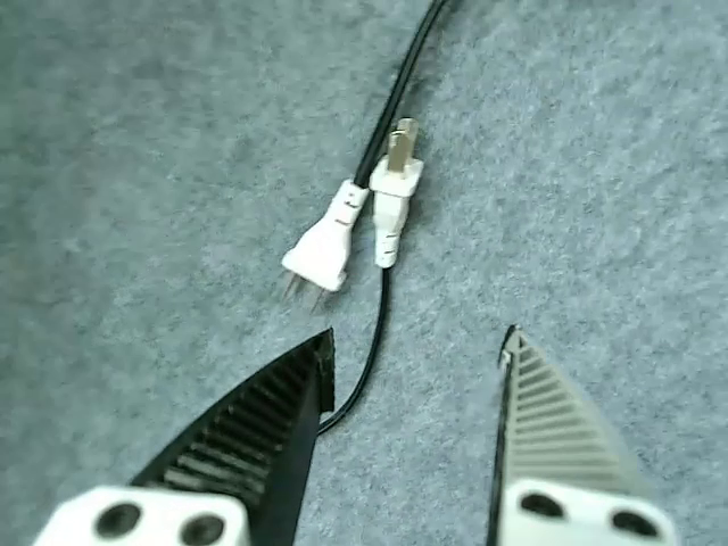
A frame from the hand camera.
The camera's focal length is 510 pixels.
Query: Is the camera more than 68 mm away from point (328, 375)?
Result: Yes
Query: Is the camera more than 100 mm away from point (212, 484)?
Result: No
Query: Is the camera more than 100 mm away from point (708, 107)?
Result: Yes
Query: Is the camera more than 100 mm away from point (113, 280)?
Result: Yes
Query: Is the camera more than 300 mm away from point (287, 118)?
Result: No
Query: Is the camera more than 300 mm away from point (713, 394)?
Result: No
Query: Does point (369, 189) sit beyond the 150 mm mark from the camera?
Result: Yes
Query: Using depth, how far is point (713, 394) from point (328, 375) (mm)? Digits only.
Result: 174
